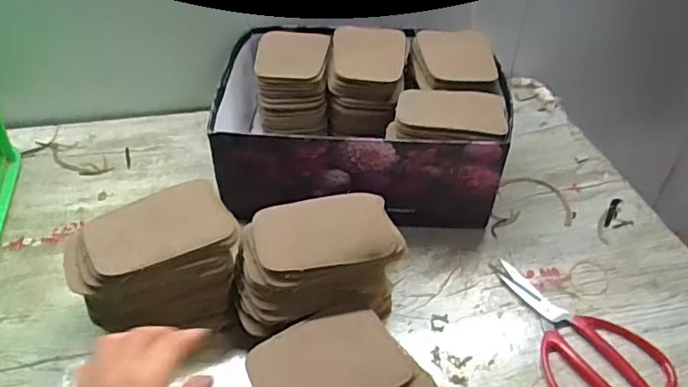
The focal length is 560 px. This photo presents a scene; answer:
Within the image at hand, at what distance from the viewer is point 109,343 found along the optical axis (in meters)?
0.376

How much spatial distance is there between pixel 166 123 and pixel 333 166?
34.5 cm

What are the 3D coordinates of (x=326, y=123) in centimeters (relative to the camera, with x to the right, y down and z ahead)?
(-2.2, -9.0, 73.0)

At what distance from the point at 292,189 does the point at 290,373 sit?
0.730 ft

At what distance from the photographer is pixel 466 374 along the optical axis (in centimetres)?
50.6

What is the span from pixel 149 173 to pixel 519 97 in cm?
56.6

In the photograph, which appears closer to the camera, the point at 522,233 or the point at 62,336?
the point at 62,336

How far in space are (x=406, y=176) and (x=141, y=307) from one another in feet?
0.955

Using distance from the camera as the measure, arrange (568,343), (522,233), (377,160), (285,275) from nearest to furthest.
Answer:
(285,275) → (568,343) → (377,160) → (522,233)

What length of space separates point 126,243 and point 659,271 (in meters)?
0.540

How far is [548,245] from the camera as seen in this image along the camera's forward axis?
0.634 meters

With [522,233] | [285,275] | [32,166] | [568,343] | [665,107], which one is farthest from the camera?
[665,107]

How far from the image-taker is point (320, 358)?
45.8 centimetres

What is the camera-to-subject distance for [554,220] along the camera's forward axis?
2.183ft

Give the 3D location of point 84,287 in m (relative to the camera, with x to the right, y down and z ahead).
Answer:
(-0.218, 0.079, 0.476)

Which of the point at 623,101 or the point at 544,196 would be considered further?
the point at 623,101

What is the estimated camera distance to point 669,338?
1.784 ft

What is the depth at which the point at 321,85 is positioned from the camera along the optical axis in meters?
0.687

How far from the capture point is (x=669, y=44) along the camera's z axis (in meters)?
1.014

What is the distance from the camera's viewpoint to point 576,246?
63.4cm

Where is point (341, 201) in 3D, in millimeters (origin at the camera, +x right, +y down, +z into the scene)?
(-2, 8, 530)

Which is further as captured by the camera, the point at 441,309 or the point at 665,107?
the point at 665,107

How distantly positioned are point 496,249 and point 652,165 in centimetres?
71.0
